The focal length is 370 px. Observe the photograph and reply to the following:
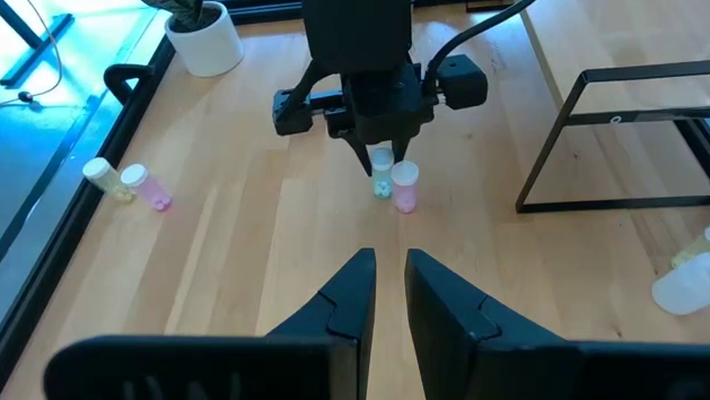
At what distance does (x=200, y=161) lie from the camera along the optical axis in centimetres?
49.1

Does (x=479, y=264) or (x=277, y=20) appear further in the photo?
(x=277, y=20)

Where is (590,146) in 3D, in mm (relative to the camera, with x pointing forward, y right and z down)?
(423, 277, -63)

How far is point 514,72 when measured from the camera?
0.511m

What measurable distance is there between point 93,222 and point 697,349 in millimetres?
552

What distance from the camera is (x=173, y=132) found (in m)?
0.531

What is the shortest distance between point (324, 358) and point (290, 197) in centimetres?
40.9

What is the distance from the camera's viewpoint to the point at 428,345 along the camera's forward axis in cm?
8.2

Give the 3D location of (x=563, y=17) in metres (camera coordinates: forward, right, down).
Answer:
(0.331, 0.191, -0.167)

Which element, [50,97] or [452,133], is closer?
[452,133]

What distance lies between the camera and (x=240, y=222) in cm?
42.6

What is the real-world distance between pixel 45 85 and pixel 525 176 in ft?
9.480

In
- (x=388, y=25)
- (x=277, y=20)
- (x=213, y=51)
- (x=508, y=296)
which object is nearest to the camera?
(x=388, y=25)

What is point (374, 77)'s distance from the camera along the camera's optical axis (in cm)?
27.0

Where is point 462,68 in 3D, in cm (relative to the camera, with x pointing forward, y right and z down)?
(31.5, 9.3, -11.4)

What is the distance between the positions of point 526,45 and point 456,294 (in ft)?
1.902

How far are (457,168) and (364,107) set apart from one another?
0.677 feet

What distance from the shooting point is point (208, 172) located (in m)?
0.477

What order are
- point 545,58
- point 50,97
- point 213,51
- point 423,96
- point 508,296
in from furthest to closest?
point 50,97, point 213,51, point 508,296, point 545,58, point 423,96

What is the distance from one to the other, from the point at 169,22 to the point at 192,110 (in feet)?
0.458

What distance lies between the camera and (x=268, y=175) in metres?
0.462

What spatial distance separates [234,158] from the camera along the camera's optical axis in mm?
486

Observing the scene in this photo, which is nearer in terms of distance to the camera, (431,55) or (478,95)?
(478,95)
